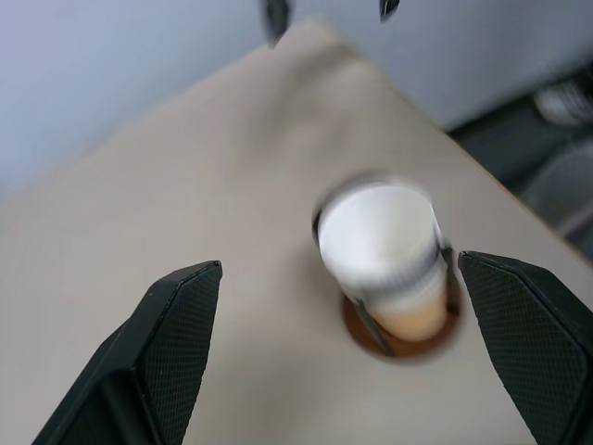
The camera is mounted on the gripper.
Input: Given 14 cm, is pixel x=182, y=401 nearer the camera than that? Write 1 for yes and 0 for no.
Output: 1
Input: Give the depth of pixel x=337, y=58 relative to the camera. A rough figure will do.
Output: Approx. 50 cm
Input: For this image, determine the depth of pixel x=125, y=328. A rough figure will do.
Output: Approx. 7 cm
